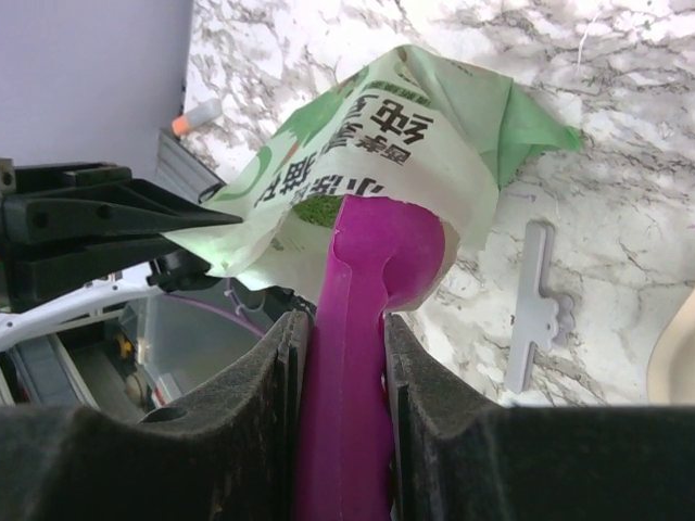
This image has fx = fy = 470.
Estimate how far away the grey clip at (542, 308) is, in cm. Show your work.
Real size ≈ 4.2 cm
Edges: (516, 305), (570, 312)
Size in the image = sqrt((570 - 516)^2 + (312 - 305)^2) = 54 px
Distance = focal length * real size / size in the image = 470 * 4.2 / 54 = 36.6 cm
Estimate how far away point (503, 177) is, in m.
0.352
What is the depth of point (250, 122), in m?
0.611
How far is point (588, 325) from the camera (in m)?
0.364
